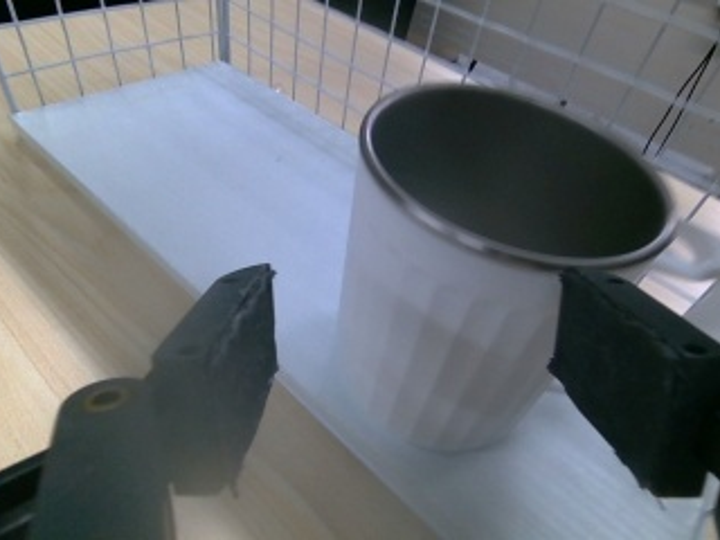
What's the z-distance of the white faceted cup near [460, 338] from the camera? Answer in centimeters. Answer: 13.3 cm.
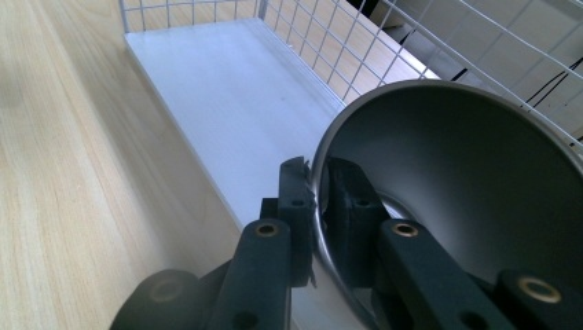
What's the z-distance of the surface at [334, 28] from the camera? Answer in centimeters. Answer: 40.8 cm.
